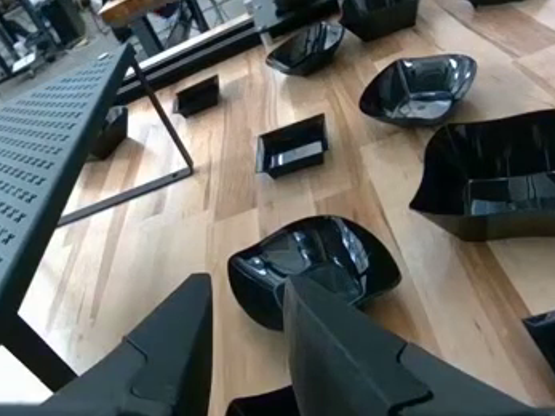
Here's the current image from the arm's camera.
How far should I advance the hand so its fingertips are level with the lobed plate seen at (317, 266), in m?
about 0.173 metres
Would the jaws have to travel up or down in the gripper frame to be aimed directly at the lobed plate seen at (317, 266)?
down
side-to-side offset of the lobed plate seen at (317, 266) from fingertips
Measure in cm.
5.1 centimetres to the right
